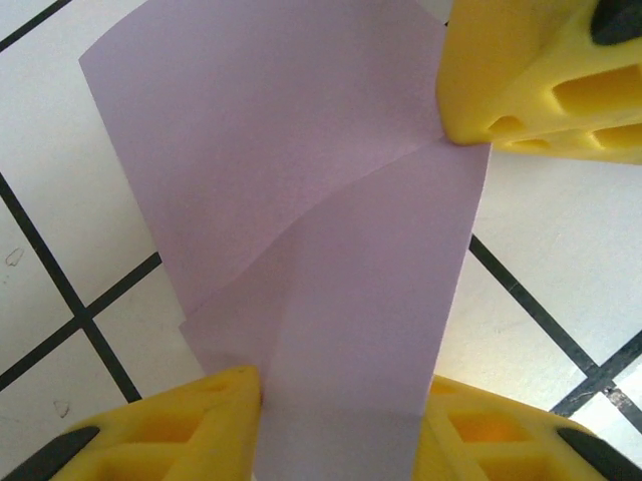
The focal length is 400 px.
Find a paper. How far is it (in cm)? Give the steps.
Location: (306, 195)
Endpoints: (172, 280), (486, 160)
Size in the image = √((486 - 172)² + (280 - 160)²) = 336 px
Actual size ≈ 9.6 cm
Distance from the camera = focal length × actual size / size in the image = 400 × 9.6 / 336 = 11.4 cm
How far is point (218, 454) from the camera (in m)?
0.06
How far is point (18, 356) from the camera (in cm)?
11.5
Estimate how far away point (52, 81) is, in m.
0.13
